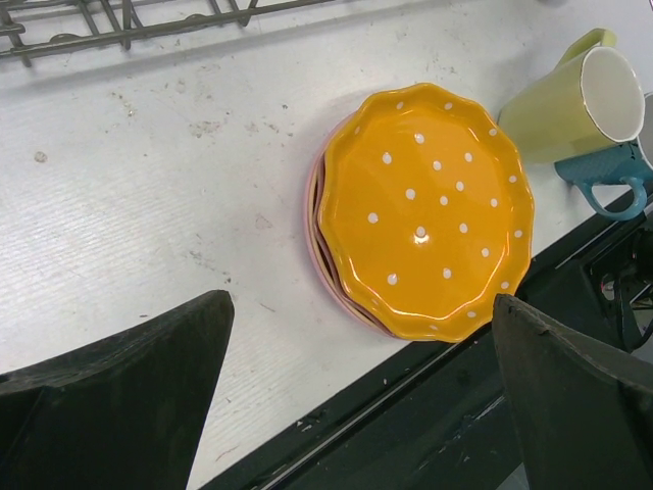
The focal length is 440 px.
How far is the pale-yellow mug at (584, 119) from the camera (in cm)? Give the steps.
Physical size: about 7.9 cm
Edges: (551, 72), (604, 147)
Size in pixels = sqrt((604 - 551)^2 + (147 - 72)^2) = 92 px
Depth = focal length * physical size / size in pixels = 440 * 7.9 / 92 = 37.8 cm
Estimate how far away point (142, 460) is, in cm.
9.3
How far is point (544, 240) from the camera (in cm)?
47.3
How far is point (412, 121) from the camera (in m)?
0.345
